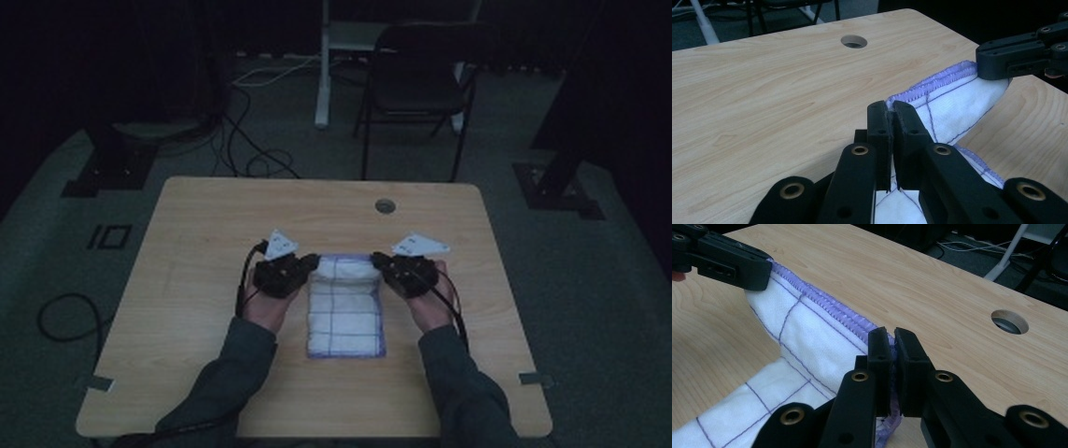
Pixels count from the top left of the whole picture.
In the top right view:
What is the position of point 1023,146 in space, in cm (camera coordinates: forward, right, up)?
(25.9, 19.8, -4.5)

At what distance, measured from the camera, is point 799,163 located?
0.201 meters

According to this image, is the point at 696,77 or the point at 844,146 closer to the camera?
the point at 844,146

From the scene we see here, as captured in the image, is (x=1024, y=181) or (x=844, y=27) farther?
(x=844, y=27)

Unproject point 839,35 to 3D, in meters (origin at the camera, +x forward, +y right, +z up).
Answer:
(0.389, -0.058, 0.149)

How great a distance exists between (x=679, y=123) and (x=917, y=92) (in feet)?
0.811

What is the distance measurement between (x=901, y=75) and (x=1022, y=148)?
7.60 inches

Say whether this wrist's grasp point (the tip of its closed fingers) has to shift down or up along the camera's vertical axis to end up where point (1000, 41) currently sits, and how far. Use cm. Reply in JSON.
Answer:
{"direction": "up", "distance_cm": 6.3}

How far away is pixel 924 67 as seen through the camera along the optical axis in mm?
351

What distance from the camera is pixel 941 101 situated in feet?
0.432

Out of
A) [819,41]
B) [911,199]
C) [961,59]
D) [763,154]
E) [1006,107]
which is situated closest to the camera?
[911,199]

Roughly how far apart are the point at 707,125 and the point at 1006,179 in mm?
330

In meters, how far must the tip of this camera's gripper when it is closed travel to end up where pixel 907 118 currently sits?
0.030

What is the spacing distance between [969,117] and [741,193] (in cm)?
19.9

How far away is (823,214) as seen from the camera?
0.155ft

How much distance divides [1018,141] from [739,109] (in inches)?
13.79

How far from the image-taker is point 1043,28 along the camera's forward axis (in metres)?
0.151

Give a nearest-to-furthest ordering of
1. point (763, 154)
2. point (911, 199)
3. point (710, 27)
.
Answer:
point (911, 199), point (763, 154), point (710, 27)

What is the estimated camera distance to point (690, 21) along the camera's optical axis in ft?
4.706

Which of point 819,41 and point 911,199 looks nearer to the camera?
point 911,199

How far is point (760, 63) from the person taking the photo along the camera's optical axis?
0.298 meters

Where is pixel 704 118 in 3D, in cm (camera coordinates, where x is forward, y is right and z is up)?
(22.0, -18.2, -0.7)

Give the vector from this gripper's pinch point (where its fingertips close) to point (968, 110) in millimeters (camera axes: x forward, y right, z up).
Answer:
(35, 63, 9)

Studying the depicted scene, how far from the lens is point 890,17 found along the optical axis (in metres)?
0.480

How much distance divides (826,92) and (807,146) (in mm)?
87

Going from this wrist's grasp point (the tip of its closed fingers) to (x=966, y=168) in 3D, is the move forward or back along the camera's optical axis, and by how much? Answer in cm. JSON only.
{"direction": "back", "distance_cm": 5.2}

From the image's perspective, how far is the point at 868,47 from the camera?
37.1 cm
